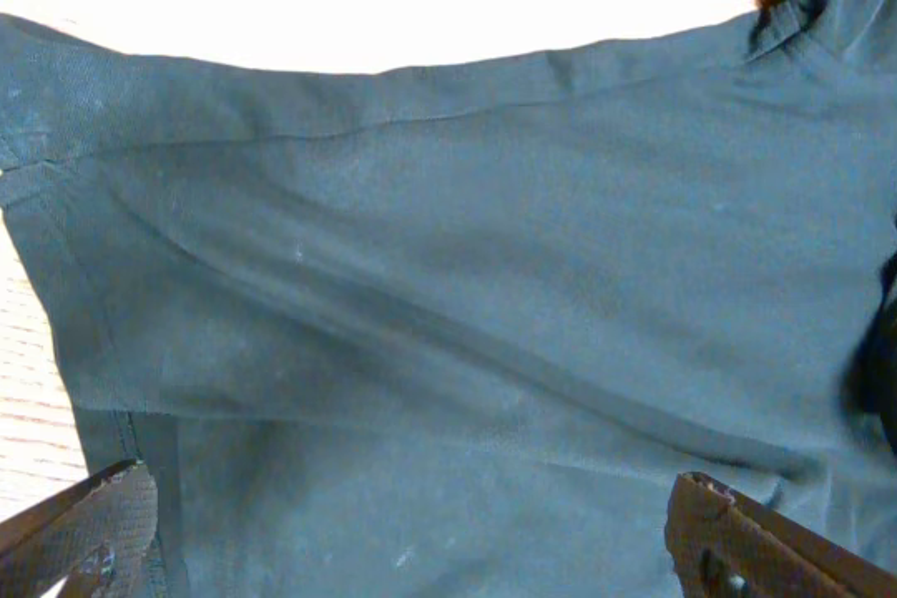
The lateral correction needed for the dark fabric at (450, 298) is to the right.
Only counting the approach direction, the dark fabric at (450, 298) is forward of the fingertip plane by 6 inches.
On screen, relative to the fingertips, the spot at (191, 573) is lower.
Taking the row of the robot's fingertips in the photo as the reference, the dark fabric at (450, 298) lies above it.
